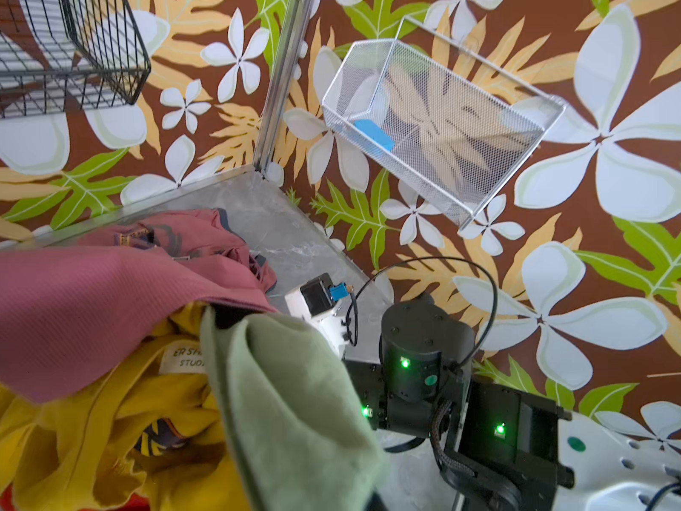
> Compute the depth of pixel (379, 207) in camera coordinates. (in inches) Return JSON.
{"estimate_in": 24.4}
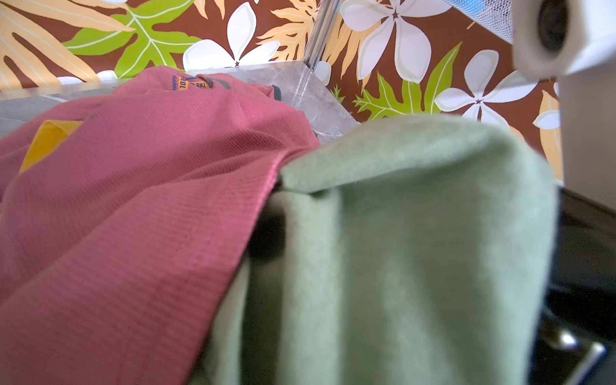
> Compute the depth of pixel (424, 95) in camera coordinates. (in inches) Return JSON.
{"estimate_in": 18.2}
